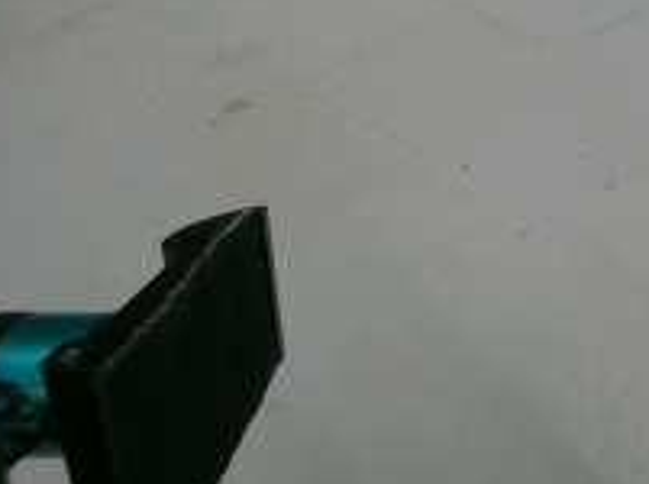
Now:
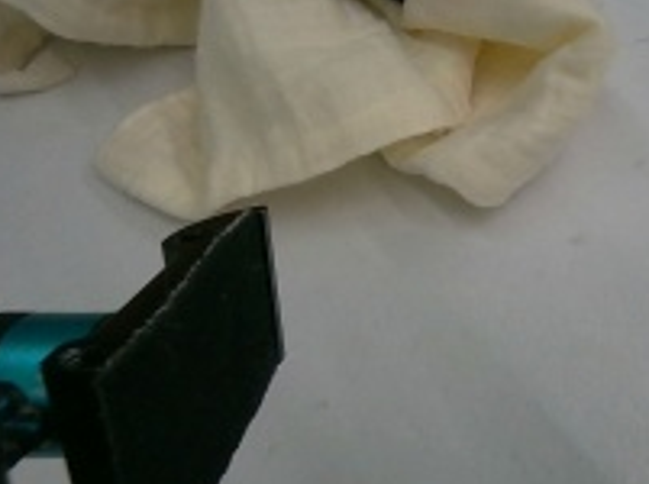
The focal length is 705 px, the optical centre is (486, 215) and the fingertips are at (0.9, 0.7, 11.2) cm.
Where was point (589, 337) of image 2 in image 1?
[534, 326]
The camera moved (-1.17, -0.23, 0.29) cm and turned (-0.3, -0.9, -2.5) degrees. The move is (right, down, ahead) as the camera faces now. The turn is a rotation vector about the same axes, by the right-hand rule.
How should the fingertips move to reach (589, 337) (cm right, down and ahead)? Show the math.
Match in image 1: (534, 326)
Lens distortion: small
With the camera's turn undone = (534, 326) rotated by (0.3, 0.9, 2.5) degrees = (540, 325)
Parallax in x = 540 - 589 = -49 px
Pixels from centre = 540 - 486 = 54 px
Depth = (focal length * move right - pixels from centre * move ahead) / parallax = (705 * (-1.17) - 54 * 0.29) / (-49) = (-824.85 - 15.66) / (-49) = -840.51 / (-49) = 17.2 cm
Right of the camera = (x - centre x) * depth / focal length = (589 - 486) * 17.2 / 705 = 2.5 cm
Down from the camera = (y - centre y) * depth / focal length = (337 - 215) * 17.2 / 705 = 3.0 cm
From the fingertips = (right, down, depth) - fingertips = (2.5, 3.0, 17.2) - (0.9, 0.7, 11.2) = (1.6, 2.3, 6.0) cm
Between the fingers? no
